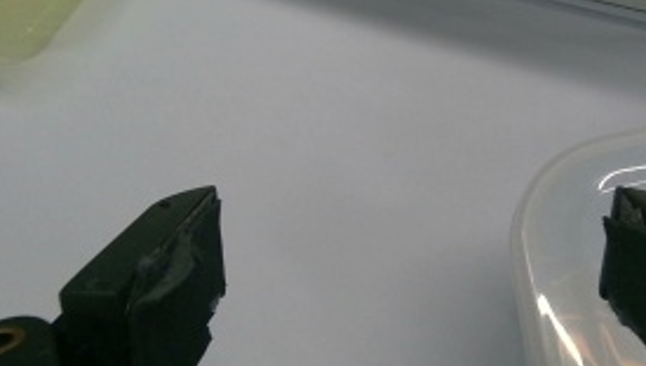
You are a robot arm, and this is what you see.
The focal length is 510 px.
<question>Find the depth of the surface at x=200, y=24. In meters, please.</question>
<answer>0.295m</answer>
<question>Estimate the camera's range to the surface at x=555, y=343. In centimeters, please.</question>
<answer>16.1cm</answer>
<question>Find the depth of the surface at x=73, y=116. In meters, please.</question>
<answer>0.283m</answer>
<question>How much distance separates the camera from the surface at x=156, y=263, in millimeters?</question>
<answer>75mm</answer>
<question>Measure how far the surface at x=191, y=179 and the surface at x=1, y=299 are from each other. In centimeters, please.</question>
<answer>9.6cm</answer>
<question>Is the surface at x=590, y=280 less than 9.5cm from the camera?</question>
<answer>No</answer>
